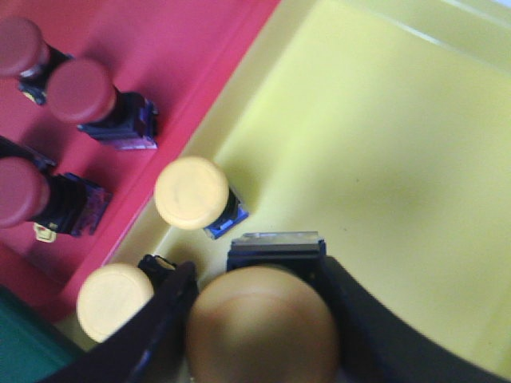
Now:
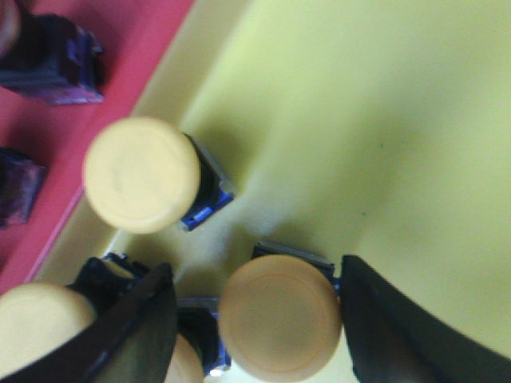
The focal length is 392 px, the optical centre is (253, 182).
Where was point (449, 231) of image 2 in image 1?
[408, 242]
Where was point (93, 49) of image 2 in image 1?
[152, 112]
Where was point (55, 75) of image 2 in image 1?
[130, 130]
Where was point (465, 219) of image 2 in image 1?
[418, 233]
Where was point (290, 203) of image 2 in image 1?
[290, 222]
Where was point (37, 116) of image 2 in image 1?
[108, 158]
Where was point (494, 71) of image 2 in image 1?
[437, 127]
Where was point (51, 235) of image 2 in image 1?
[120, 240]
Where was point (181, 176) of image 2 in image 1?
[216, 193]
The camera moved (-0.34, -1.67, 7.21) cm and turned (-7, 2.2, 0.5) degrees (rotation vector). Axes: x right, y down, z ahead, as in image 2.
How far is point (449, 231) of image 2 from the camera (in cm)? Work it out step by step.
Same point in image 1: (408, 242)
Lens distortion: small
Corrected for the turn = (408, 242) rotated by (7, -2.2, -0.5) degrees = (390, 192)
Parallax in x = 390 − 449 = -59 px
Pixels from centre = 390 − 253 = 137 px
Depth = (focal length × move right − pixels from centre × move ahead) / parallax = (392 × (-0.34) − 137 × 7.21) / (-59) = (-133.28 − 987.77) / (-59) = -1121.05 / (-59) = 19.0 cm
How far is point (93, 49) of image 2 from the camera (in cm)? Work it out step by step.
Same point in image 1: (152, 112)
Lens distortion: small
Corrected for the turn = (152, 112) rotated by (7, -2.2, -0.5) degrees = (132, 61)
Parallax in x = 132 − 93 = 39 px
Pixels from centre = 132 − 253 = -121 px
Depth = (focal length × move right − pixels from centre × move ahead) / parallax = (392 × (-0.34) − (-121) × 7.21) / 39 = (-133.28 − (-872.41)) / 39 = 739.13 / 39 = 19.0 cm
